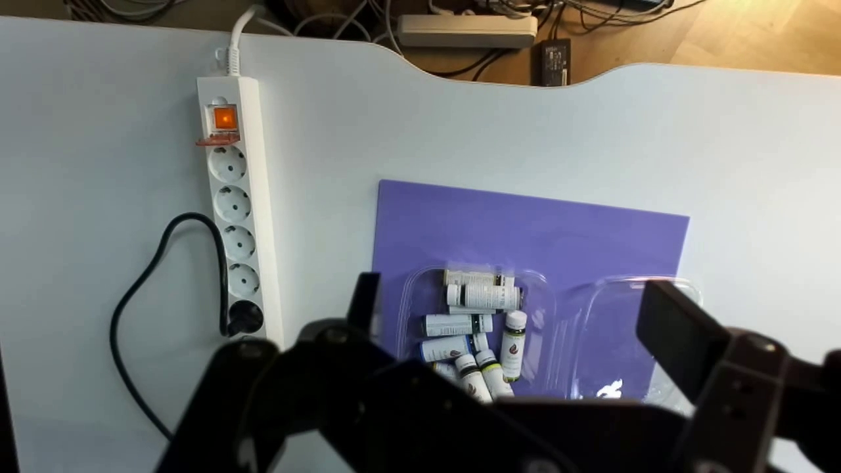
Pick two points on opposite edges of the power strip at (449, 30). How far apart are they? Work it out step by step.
Actual span ≈ 31.7 cm
Edges: (397, 30), (537, 32)
Span in pixels = √((537 - 397)² + (32 - 30)²) = 140 px
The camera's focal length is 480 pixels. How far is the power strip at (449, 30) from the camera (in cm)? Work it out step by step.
Distance from the camera = focal length · actual span / span in pixels = 480 · 31.7 / 140 = 108.7 cm
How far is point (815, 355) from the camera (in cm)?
52.3
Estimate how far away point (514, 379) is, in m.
0.54
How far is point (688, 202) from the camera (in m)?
0.50
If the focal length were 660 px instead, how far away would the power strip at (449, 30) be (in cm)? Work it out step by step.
Distance from the camera = focal length · actual span / span in pixels = 660 · 31.7 / 140 = 149.4 cm
